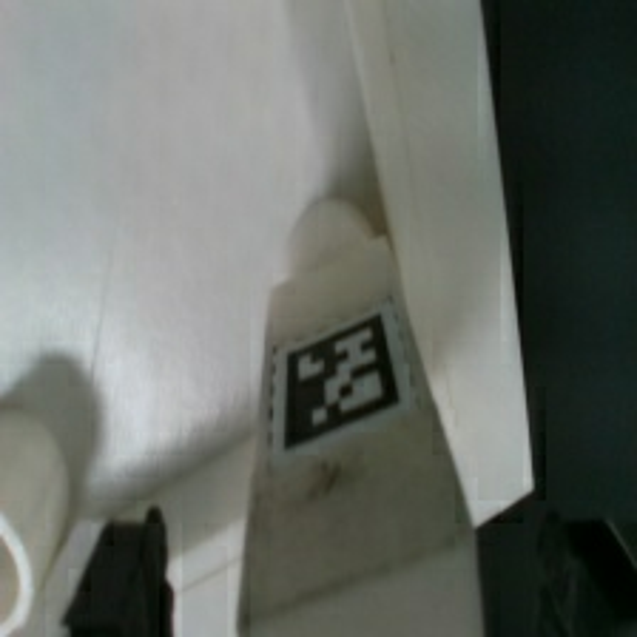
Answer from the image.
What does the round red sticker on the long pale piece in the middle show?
The sticker there is square and black and white, not round and red, and it shows a blocky pattern.

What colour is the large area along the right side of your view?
Very dark, nearly black

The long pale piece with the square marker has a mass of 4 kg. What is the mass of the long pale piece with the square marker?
4 kg

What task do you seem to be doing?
Possibly handling or positioning the pale tagged piece

Can you tell how far the spot located at (348, 385) is from the camera? Use cm.
It's about 8.3 cm away.

